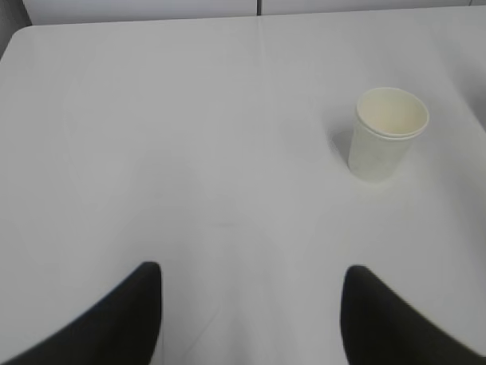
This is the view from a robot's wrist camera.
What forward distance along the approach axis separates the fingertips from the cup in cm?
31.8 cm
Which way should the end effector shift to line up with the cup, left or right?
right
